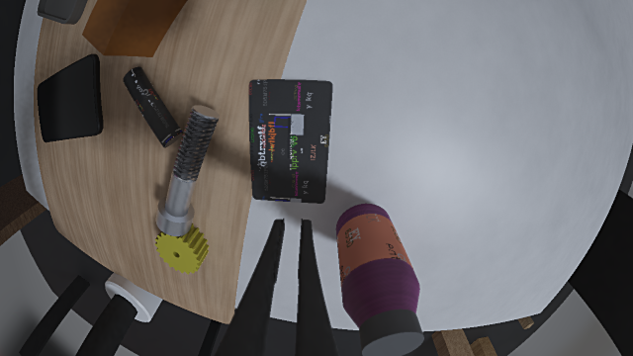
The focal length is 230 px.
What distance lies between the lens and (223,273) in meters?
0.202

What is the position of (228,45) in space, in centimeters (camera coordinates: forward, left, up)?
(12.6, 5.7, 8.7)

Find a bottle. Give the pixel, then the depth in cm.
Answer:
(378,282), 10.1 cm

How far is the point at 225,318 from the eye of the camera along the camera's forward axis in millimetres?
236

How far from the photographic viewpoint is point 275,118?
0.474 feet

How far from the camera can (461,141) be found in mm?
148

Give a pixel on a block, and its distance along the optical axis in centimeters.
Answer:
[131, 26], 8.4 centimeters

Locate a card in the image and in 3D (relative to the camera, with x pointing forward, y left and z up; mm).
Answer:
(290, 138), at (150, 17, 26)

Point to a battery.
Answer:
[151,107]

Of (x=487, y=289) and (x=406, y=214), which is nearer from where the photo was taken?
(x=406, y=214)

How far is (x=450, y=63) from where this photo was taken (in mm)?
127

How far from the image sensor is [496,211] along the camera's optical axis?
17.2 cm

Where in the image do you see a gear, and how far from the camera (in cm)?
(186,248), 16.3 cm

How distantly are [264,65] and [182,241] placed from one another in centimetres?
14.7

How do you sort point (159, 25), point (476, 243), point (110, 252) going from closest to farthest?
point (159, 25), point (476, 243), point (110, 252)

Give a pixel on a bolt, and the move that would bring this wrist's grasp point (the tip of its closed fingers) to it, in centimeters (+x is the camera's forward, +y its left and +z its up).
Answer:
[186, 172], offset (0.8, 7.3, 2.9)

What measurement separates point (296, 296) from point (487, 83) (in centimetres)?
25.5

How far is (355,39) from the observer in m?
0.125

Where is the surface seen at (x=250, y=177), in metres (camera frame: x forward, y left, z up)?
(0.162, 0.048, 0.000)

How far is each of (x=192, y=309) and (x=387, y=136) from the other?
0.299 metres

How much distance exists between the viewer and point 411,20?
118mm

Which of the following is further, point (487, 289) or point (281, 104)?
point (487, 289)

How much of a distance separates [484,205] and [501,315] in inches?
11.23
